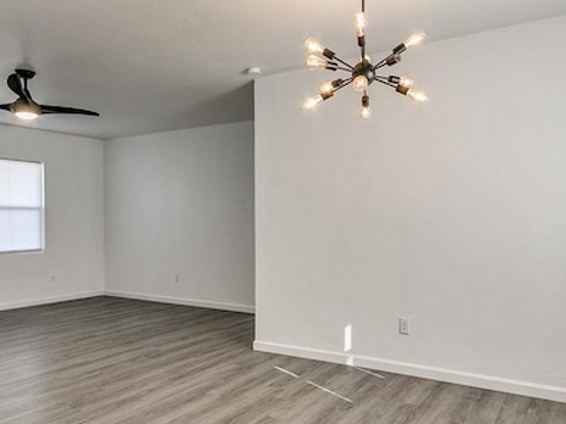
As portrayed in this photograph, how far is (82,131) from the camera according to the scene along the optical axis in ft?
25.2

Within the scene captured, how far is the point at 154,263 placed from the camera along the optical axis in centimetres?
782

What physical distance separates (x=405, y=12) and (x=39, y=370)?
418 cm

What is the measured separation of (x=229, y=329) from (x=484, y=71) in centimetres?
397

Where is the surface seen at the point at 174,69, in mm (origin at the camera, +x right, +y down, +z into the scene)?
(-1018, -1346, 4571)

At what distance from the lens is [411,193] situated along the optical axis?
383 cm

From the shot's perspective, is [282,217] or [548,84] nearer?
[548,84]

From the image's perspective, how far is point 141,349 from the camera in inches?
190

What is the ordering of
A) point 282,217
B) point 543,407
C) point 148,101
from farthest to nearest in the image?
point 148,101, point 282,217, point 543,407

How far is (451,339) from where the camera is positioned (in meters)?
3.62

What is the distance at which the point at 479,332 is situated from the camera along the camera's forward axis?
3.50 metres

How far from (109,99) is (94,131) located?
2.16 m

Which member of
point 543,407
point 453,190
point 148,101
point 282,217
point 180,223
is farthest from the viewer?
point 180,223

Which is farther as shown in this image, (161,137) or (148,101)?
(161,137)

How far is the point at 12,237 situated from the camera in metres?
7.24

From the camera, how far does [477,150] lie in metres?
3.54

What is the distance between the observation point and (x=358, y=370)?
13.1 feet

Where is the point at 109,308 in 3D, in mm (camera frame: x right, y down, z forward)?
(-2593, 1461, 7180)

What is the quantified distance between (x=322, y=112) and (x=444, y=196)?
1.38m

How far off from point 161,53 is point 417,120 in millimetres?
2247

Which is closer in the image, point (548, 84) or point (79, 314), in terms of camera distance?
point (548, 84)

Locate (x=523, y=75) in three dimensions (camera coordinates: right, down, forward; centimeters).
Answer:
(177, -100, 337)

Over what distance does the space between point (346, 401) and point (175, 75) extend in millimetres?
3427
